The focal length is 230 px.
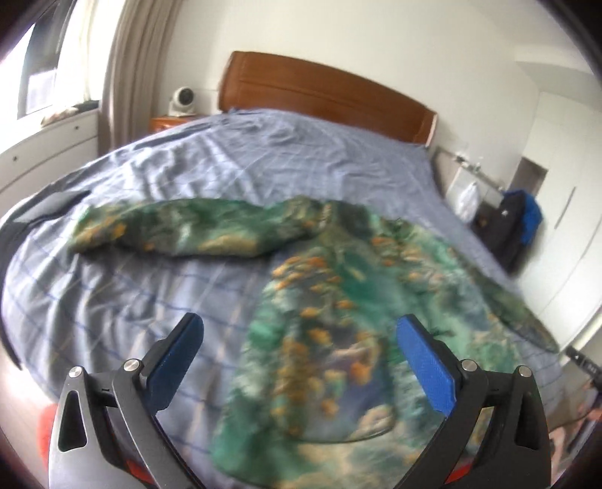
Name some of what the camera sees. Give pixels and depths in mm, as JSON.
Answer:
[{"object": "bed", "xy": [233, 158], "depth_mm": 717}]

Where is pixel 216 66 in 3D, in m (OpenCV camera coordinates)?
(-0.742, -1.645, 1.503)

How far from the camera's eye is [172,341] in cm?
8.3

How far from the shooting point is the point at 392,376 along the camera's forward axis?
24.1 centimetres

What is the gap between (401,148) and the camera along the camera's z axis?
1616mm

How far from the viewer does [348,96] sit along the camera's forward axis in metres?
1.552

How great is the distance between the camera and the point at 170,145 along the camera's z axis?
67.0 cm

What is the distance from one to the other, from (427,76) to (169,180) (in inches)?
89.31

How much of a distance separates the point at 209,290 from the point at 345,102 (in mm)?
1849

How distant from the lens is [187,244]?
1.055ft

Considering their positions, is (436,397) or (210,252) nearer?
(436,397)

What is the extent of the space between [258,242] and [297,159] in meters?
0.694

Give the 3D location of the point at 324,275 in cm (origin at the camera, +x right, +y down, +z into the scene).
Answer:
(3.8, 3.8, 34.9)

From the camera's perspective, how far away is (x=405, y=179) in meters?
1.281

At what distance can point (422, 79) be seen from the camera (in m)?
1.470

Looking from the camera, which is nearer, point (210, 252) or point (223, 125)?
point (210, 252)

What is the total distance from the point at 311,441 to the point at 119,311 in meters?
0.275

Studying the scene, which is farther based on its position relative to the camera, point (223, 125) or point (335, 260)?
point (223, 125)
